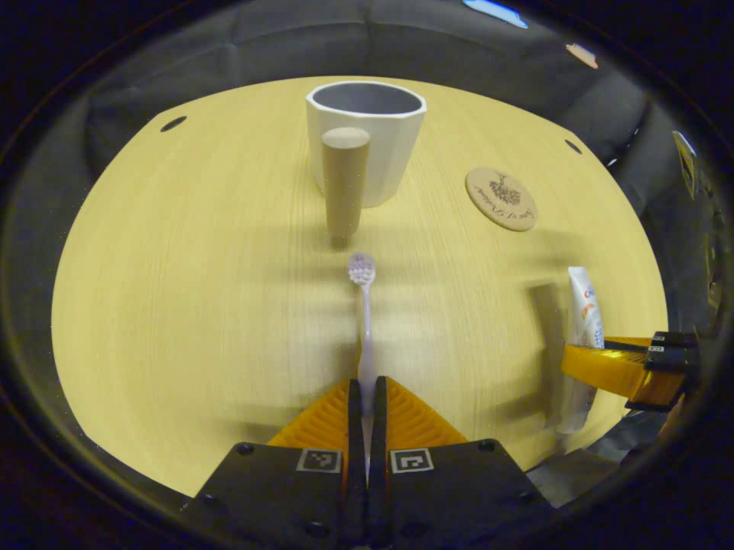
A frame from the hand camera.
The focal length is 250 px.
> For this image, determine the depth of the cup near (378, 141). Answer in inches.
Its depth is about 5.2 inches.
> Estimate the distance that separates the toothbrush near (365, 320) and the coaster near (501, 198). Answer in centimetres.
My estimate is 21.1 centimetres.
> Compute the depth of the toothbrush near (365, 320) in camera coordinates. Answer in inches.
It's 6.3 inches away.
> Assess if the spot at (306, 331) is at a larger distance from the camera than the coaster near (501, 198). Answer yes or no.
No.
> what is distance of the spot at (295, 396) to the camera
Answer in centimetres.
About 14.2 centimetres from the camera.
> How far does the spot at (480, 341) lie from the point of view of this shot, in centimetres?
I'd say 17.0 centimetres.
